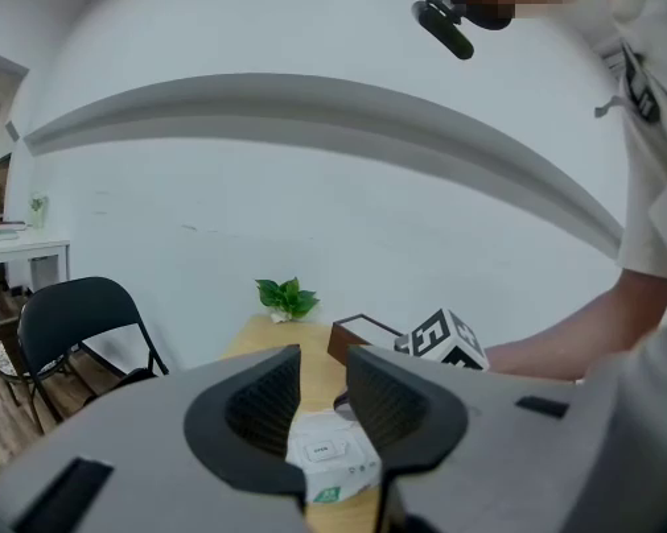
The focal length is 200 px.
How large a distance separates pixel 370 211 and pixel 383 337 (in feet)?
1.29

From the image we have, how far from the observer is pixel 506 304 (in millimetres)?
724

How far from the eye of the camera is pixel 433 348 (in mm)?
192

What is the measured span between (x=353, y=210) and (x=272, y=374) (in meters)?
0.61

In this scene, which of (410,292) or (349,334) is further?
(410,292)

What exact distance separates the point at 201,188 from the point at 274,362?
765 mm

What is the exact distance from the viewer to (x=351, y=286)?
2.257 feet

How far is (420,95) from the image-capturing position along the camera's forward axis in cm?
42.3

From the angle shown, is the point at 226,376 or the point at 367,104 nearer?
the point at 226,376

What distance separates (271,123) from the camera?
57.4cm

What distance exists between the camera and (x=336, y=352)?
1.728ft

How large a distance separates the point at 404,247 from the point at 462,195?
301 millimetres

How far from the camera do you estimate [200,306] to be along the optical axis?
69.4 centimetres

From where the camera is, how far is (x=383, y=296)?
69.7cm

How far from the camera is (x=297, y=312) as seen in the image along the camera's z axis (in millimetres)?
667

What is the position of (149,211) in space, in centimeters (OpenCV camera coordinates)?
(-75.7, -21.1, 61.8)

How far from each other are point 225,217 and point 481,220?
951 millimetres

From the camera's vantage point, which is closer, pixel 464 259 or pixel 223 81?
pixel 223 81

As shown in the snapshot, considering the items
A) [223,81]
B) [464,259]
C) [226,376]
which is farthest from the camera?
[464,259]

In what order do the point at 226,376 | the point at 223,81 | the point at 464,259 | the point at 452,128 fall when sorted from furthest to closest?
the point at 464,259 → the point at 452,128 → the point at 223,81 → the point at 226,376

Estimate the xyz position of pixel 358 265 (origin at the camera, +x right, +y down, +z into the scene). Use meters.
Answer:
(0.085, -0.002, 0.675)

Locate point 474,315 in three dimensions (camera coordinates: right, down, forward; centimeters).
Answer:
(57.9, 21.2, 72.6)

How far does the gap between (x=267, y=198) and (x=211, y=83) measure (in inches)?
17.81
